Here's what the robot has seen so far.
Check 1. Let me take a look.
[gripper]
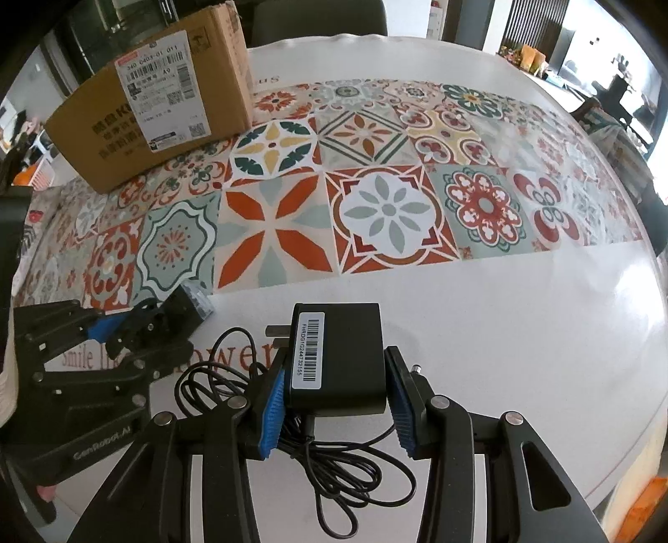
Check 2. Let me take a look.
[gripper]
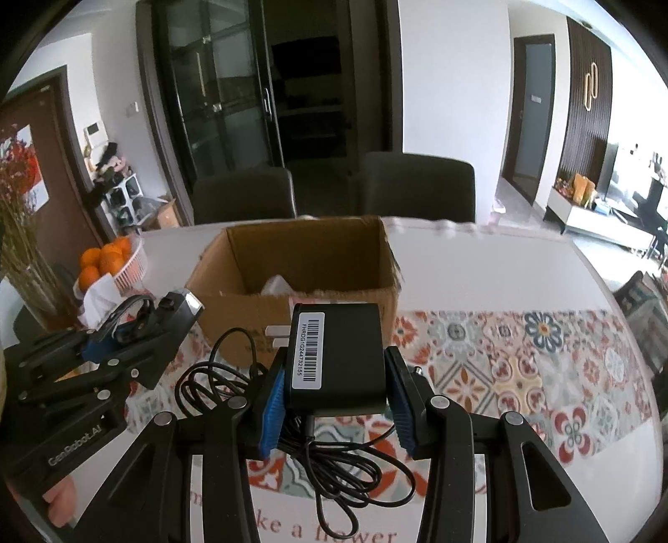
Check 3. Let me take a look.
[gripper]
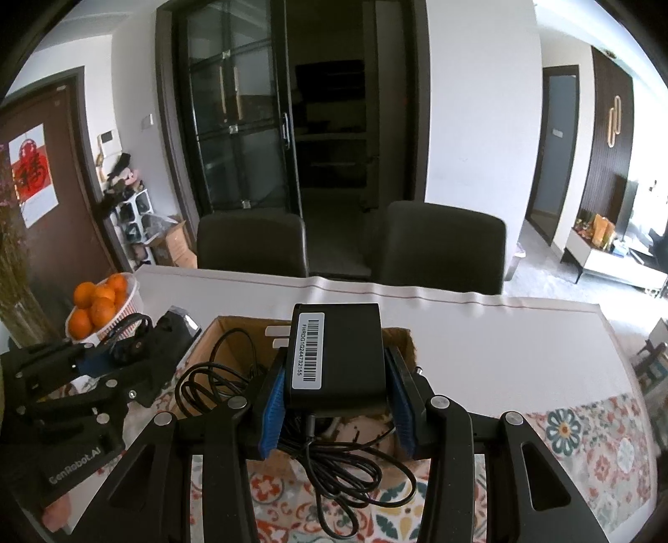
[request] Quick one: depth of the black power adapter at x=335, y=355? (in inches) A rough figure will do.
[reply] 4 inches.
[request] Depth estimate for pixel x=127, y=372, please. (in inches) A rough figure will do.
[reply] 4 inches.
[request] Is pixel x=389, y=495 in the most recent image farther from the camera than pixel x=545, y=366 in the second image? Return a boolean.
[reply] False
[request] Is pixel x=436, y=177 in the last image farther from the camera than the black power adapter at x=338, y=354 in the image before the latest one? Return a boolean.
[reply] True
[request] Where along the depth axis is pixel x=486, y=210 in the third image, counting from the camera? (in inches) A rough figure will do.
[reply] 47 inches.
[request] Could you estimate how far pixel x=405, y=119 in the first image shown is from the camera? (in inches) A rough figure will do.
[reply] 10 inches.
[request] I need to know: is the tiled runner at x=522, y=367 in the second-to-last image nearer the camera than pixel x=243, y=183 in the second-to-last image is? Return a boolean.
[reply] True
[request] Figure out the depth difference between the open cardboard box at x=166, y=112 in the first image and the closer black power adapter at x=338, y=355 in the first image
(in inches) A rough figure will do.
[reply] 3 inches.
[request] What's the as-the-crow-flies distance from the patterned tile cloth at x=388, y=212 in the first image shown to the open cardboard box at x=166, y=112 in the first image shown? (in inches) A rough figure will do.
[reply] 9 inches.
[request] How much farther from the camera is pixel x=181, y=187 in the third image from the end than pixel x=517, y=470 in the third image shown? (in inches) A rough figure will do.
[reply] 7 inches.
